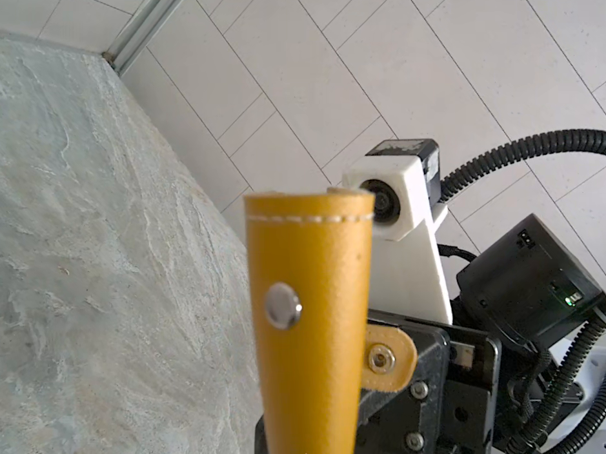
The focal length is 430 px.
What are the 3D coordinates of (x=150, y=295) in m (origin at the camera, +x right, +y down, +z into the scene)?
(-0.178, 0.077, 0.506)

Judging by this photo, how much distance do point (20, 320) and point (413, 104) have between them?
1.936ft

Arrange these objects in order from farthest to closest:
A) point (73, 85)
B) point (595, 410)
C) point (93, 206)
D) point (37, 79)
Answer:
point (73, 85) → point (37, 79) → point (93, 206) → point (595, 410)

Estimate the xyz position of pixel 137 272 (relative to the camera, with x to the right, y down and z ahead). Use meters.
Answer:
(-0.195, 0.052, 0.515)

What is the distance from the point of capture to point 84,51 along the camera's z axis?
0.744 meters

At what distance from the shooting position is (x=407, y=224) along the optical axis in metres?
0.187

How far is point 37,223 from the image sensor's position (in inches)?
17.49

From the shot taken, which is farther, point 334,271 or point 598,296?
point 598,296

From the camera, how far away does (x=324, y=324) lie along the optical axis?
0.066 meters

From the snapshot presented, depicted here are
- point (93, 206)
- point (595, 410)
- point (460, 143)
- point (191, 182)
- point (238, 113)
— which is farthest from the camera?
point (238, 113)

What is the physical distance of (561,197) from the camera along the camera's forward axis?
66.5 cm

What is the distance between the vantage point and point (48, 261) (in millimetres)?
426

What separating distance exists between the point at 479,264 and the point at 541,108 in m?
0.497

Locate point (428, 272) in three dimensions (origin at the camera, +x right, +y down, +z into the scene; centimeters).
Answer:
(6.1, 2.2, 20.8)

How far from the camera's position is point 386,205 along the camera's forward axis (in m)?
0.192

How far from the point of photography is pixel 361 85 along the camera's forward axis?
718mm

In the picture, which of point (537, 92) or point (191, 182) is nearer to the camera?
point (537, 92)

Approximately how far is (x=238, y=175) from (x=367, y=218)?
0.755 m

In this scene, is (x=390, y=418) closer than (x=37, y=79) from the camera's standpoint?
Yes

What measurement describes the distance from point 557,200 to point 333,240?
2.360 feet

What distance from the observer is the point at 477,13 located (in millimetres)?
651

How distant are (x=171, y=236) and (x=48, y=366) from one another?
0.260 m

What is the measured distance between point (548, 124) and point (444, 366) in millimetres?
587
